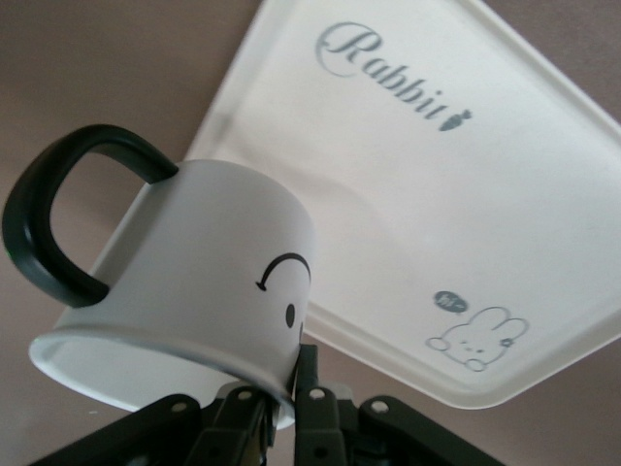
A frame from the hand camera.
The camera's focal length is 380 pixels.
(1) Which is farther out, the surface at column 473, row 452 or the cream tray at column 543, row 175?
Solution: cream tray at column 543, row 175
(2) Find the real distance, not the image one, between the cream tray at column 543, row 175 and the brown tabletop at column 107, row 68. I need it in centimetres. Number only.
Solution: 24.8
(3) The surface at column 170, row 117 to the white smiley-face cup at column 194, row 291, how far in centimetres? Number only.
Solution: 13.9
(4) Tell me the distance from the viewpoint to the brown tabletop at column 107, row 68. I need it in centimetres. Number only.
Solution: 20.3
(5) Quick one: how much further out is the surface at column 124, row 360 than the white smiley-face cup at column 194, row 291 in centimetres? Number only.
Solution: 4.0
